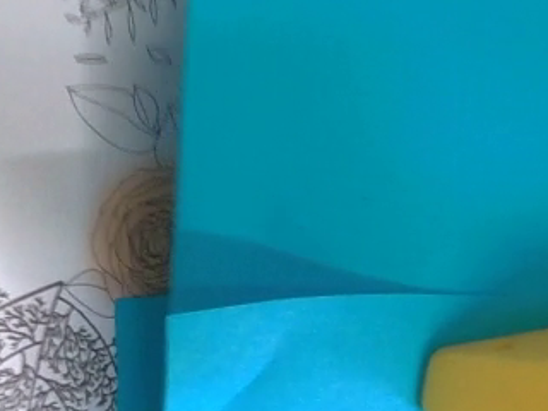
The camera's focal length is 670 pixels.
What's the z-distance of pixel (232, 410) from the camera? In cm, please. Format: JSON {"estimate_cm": 13.0}
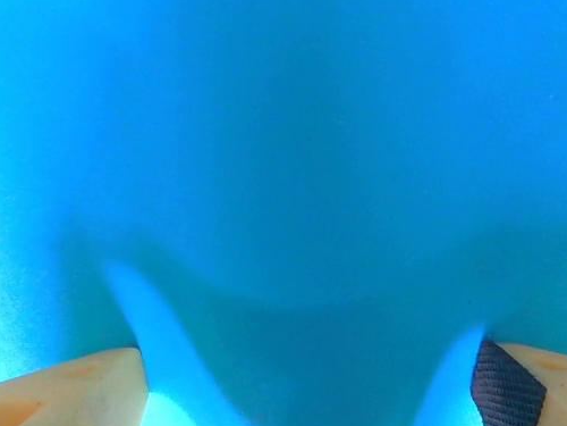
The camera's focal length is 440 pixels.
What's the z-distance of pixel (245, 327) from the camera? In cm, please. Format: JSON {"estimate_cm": 9.0}
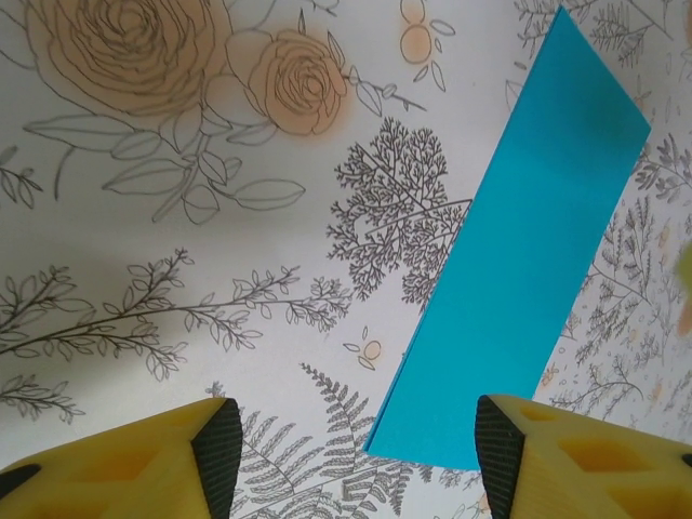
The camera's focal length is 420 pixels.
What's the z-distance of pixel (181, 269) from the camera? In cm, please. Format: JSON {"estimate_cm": 10.8}
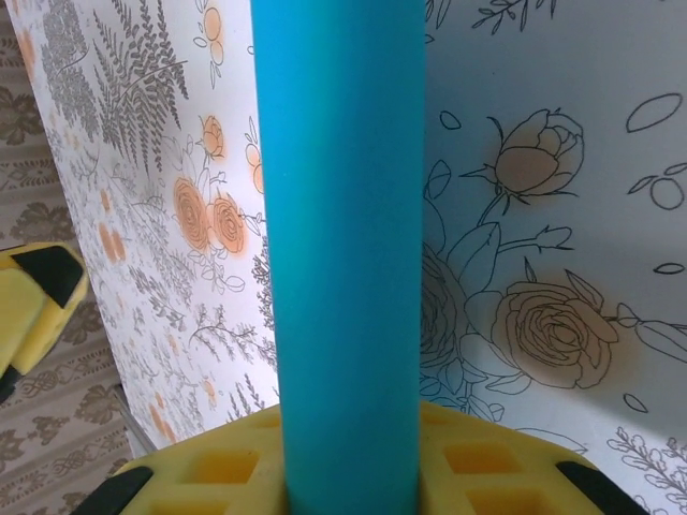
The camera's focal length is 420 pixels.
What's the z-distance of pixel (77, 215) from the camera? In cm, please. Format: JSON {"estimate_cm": 45.7}
